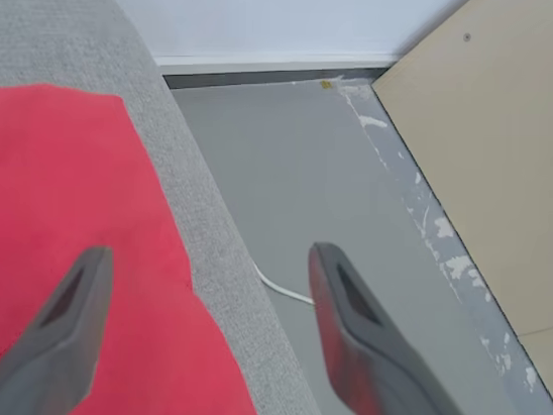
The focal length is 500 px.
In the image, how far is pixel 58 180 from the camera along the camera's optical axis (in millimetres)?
183

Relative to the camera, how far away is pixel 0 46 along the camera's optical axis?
0.235m

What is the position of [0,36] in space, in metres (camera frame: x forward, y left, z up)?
(0.239, 0.137, 0.085)

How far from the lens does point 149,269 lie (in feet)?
0.630

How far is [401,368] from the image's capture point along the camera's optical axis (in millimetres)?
81

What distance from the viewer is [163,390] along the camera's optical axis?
17.1cm

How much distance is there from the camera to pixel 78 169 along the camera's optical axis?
191 millimetres

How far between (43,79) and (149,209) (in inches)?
3.79

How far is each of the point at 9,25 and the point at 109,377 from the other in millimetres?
190

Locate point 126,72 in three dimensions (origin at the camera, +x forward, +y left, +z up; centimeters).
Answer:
(28.0, 8.5, 7.7)

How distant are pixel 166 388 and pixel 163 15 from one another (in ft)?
1.646

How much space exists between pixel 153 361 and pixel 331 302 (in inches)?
4.05

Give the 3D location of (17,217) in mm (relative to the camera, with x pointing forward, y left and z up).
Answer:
(166, 91, -3)

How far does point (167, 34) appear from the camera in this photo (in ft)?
1.987

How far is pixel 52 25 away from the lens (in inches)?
10.42

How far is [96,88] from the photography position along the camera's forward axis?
25.8cm
